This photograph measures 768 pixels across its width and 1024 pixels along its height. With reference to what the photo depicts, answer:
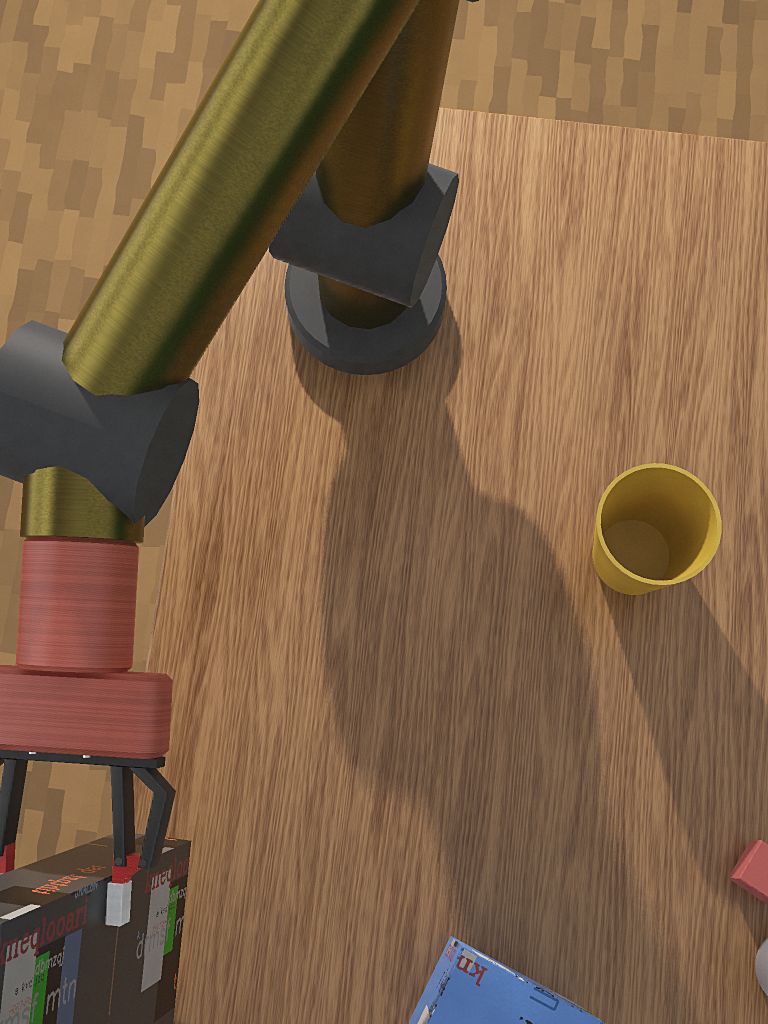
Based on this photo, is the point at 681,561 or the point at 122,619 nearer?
the point at 122,619

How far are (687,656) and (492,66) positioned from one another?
1281mm

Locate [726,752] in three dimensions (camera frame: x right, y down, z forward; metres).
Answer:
(0.253, 0.177, 1.046)

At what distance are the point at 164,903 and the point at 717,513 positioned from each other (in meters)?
0.456

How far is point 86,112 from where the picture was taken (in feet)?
6.782

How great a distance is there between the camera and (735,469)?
3.607 feet

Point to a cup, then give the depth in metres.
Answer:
(654, 529), 1.083 metres

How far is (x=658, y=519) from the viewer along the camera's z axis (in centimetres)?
106.9

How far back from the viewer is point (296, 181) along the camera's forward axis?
0.788 m

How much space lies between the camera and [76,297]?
6.551ft

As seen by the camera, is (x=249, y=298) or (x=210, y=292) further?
(x=249, y=298)

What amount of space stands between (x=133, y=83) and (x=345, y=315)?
1167 mm

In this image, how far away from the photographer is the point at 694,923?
101.7 centimetres

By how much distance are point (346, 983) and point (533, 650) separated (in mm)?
275

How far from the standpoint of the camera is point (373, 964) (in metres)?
1.009

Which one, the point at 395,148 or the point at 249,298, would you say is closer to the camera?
the point at 395,148

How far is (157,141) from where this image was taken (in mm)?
2057

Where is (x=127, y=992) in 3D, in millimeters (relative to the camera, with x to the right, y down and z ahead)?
(-158, 296, 874)
